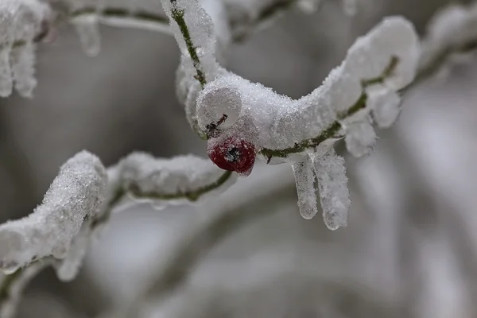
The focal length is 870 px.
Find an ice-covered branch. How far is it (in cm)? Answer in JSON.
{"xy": [165, 180], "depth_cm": 21.1}
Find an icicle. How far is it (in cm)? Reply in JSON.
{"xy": [331, 186], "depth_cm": 17.0}
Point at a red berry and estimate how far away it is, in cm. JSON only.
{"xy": [233, 154], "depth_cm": 17.4}
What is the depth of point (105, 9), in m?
0.243
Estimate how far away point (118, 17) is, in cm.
24.5
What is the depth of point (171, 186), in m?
0.210
